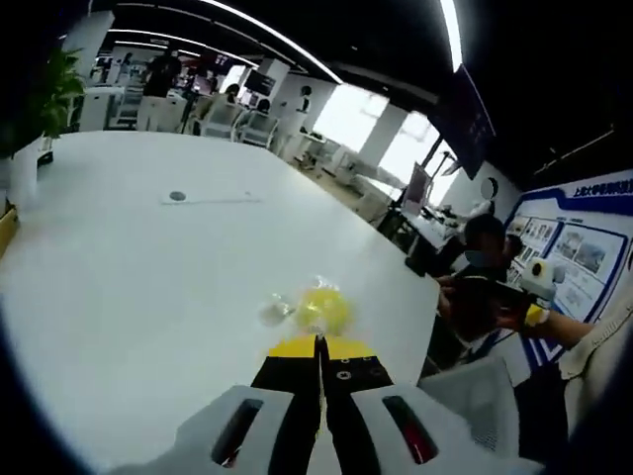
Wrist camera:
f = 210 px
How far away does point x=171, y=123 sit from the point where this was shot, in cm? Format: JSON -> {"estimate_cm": 201.8}
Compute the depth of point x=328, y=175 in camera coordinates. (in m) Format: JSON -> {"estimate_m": 5.183}
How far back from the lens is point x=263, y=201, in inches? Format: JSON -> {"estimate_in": 22.9}
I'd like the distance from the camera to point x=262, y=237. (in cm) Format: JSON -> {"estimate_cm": 43.8}
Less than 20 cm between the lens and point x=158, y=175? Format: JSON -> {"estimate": false}
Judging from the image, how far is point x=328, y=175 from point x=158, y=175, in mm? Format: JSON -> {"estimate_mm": 5021}
